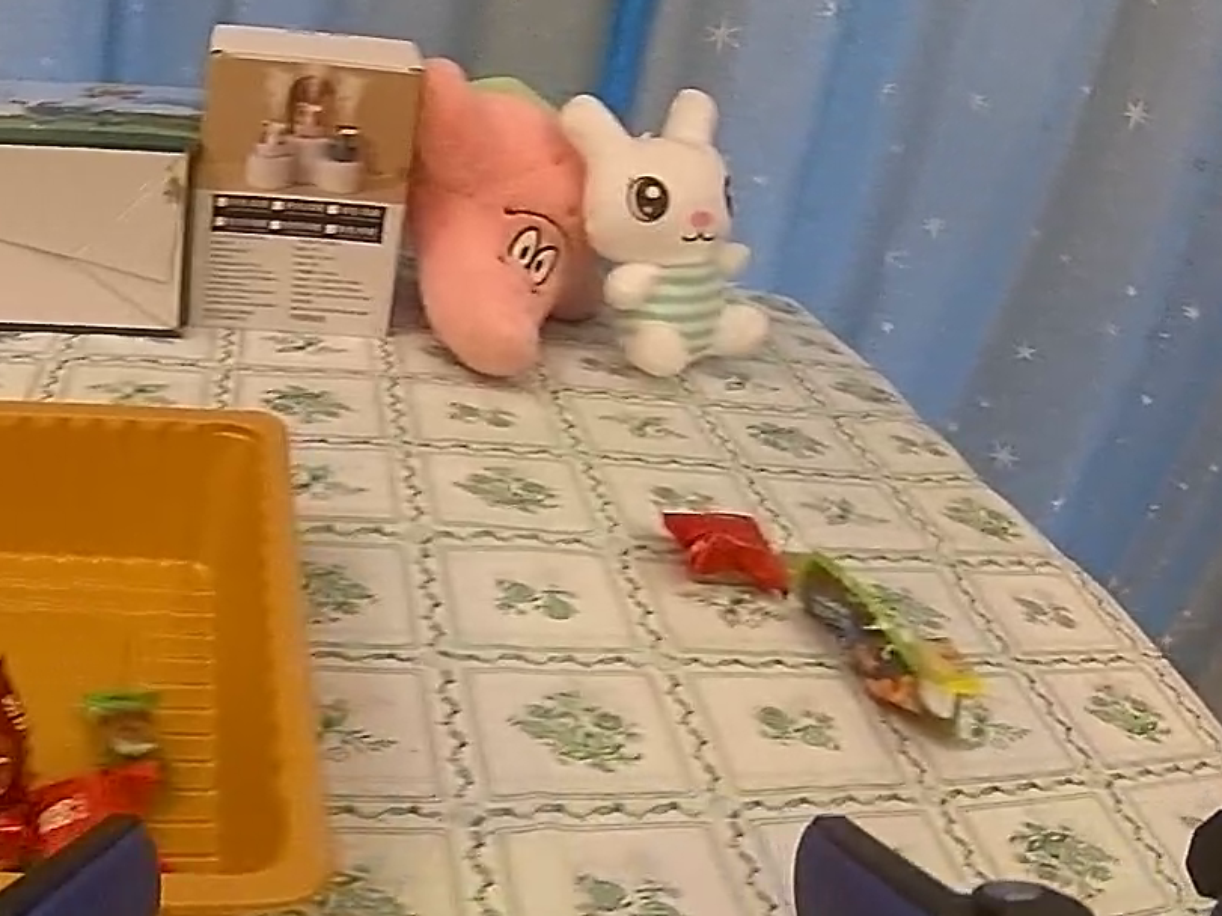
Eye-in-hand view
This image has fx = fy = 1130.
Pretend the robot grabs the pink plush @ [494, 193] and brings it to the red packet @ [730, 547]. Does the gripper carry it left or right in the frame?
right

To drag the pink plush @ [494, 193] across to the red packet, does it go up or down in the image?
down

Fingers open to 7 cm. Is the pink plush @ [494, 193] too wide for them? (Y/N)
Y

